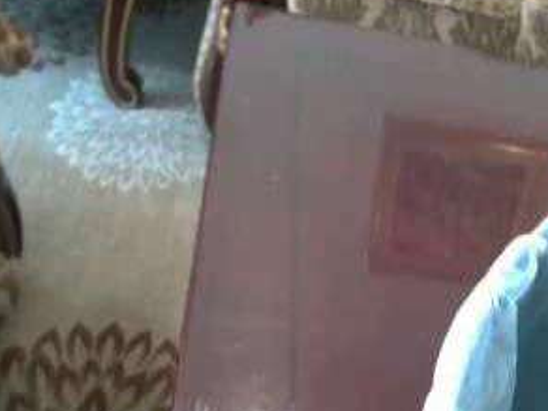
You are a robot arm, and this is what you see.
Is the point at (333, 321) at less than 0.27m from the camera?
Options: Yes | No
No
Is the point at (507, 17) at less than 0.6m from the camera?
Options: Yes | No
No
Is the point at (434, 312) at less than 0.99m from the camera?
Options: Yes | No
Yes
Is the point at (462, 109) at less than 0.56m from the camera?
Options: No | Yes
No
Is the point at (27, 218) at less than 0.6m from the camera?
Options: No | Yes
No
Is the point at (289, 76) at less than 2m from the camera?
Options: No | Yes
Yes
